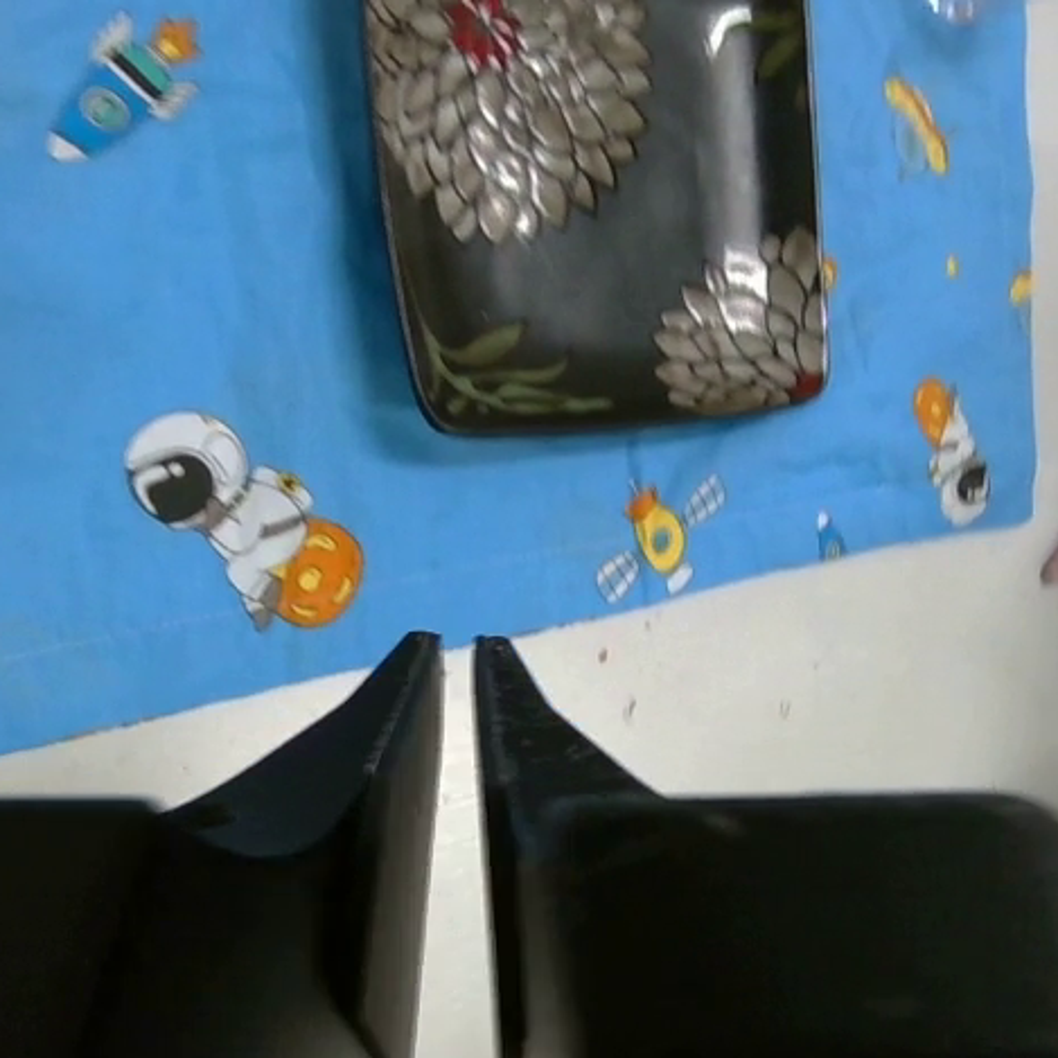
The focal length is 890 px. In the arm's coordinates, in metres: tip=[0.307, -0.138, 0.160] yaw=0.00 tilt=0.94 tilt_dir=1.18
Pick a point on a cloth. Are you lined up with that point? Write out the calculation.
Cloth: pixel (102, 463)
Spot straight below the gripper: (249, 588)
Gap right in the image: about -0.043 m
Gap up in the image: about 0.039 m
Image right, in the arm's axes = (cos(yaw), sin(yaw)) = (cos(0.00), sin(0.00)) = (1.000, 0.000)
Image up, in the arm's axes = (-sin(yaw), cos(yaw)) = (0.000, 1.000)
Move = gap right * image right + gap up * image up = -0.043 * (1.000, 0.000) + 0.039 * (0.000, 1.000) = (-0.043, 0.039) m
Goal = tip + move = (0.307, -0.138) + (-0.043, 0.039) = (0.264, -0.099) m
Distance to move = sqrt((-0.043)^2 + 0.039^2) = 0.058 m
Lined up (within 0.02 m)? 0.058 >= 0.02, so no
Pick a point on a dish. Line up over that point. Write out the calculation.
Dish: pixel (598, 163)
Spot straight below the gripper: (249, 588)
Gap right in the image: about 0.126 m
Gap up in the image: about 0.152 m
Image right, in the arm's axes = (cos(yaw), sin(yaw)) = (cos(0.00), sin(0.00)) = (1.000, 0.000)
Image up, in the arm's axes = (-sin(yaw), cos(yaw)) = (0.000, 1.000)
Move = gap right * image right + gap up * image up = 0.126 * (1.000, 0.000) + 0.152 * (0.000, 1.000) = (0.126, 0.152) m
Goal = tip + move = (0.307, -0.138) + (0.126, 0.152) = (0.433, 0.014) m
Distance to move = sqrt(0.126^2 + 0.152^2) = 0.197 m
Lined up before the move (within 0.02 m)? 0.197 >= 0.02, so no
